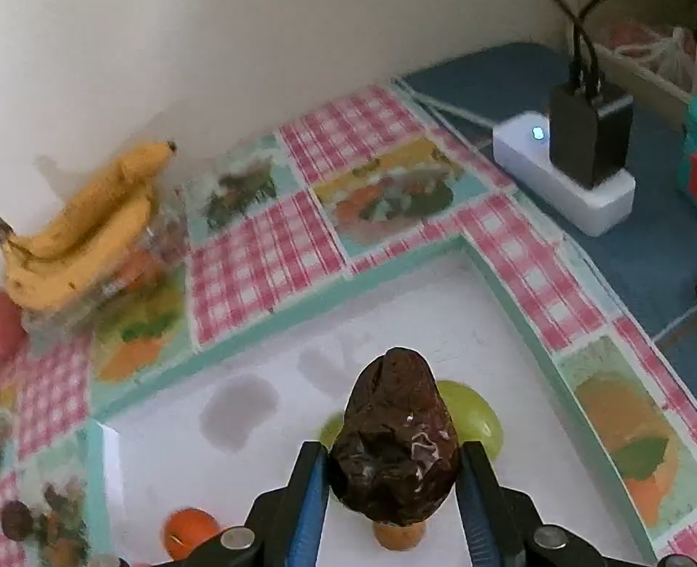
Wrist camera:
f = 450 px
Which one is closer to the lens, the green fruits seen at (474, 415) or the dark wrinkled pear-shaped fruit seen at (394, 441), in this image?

The dark wrinkled pear-shaped fruit.

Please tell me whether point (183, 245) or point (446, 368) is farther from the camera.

Point (183, 245).

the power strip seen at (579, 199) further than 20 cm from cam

Yes.

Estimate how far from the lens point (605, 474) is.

Around 17.1 cm.

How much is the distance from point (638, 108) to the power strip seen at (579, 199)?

Around 18.9 cm.

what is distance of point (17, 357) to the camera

Around 42.9 cm.

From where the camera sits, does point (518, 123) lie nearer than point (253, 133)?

Yes.

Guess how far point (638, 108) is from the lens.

Around 34.5 cm.

